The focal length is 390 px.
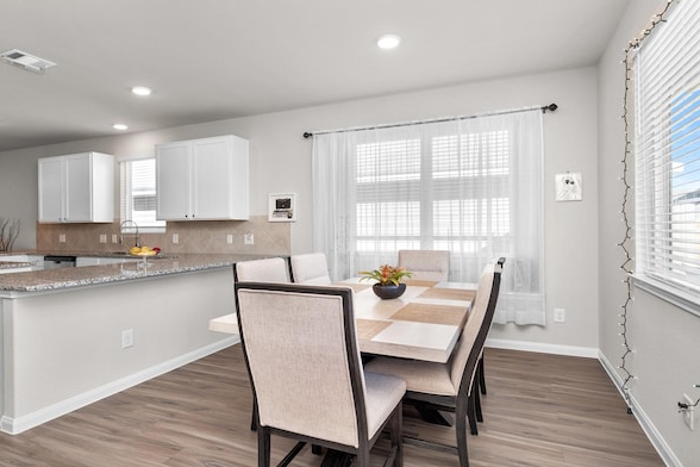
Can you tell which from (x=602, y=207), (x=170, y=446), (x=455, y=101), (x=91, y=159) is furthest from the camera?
(x=91, y=159)

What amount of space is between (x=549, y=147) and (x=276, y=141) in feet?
8.95

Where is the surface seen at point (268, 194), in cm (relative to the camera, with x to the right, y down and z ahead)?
(-92, -43, 441)

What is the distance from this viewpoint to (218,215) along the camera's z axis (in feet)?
14.1

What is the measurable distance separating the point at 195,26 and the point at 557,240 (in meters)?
3.17

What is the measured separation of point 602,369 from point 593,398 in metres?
0.61

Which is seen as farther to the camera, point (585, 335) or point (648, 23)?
point (585, 335)

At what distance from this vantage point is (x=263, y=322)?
131 centimetres

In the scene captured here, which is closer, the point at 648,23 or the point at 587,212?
the point at 648,23

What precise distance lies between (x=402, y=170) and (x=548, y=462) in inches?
101

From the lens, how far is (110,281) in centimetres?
253

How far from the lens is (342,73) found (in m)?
3.30

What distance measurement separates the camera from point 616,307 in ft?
8.87

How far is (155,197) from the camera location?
4979 mm

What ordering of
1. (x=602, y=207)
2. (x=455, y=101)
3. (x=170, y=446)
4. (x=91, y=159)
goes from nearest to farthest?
(x=170, y=446)
(x=602, y=207)
(x=455, y=101)
(x=91, y=159)

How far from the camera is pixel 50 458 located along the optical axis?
1896 mm

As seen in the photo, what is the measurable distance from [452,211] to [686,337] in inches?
82.5

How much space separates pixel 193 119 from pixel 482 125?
3244 millimetres

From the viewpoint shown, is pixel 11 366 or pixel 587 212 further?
pixel 587 212

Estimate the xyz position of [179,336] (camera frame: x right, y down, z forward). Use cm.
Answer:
(-141, 85, 323)

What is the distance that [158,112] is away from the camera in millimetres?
4300

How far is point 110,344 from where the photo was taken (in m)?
2.66

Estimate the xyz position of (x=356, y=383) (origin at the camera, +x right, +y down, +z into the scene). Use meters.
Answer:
(0.02, 0.48, 1.25)
